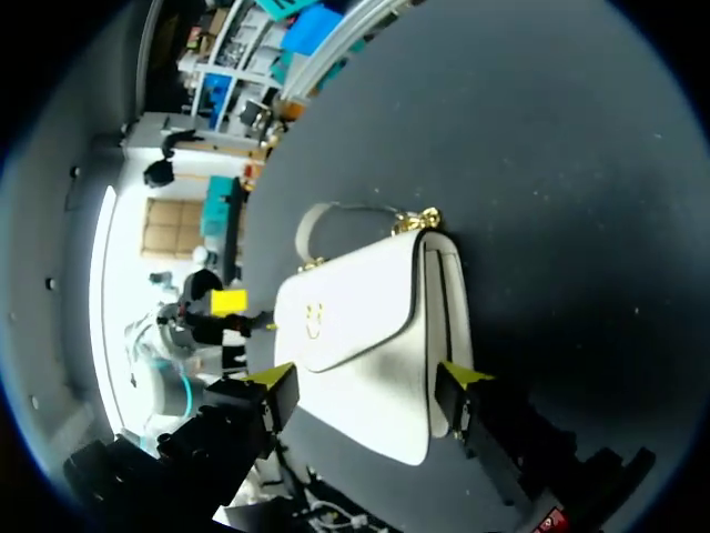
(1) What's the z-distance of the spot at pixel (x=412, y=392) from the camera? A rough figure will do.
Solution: Around 0.11 metres.
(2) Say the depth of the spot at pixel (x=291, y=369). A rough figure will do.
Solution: Around 0.10 metres.
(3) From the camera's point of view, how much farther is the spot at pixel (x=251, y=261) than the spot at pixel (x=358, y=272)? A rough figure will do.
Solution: About 0.44 metres further away.
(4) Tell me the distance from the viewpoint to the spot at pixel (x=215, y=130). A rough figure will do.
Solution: 2.40 metres.
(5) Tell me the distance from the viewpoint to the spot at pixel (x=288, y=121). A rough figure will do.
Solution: About 1.85 metres.
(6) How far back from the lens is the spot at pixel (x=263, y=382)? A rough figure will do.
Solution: Maybe 0.08 metres.
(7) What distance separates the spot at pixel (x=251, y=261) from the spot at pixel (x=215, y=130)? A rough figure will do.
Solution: That's roughly 3.33 metres.
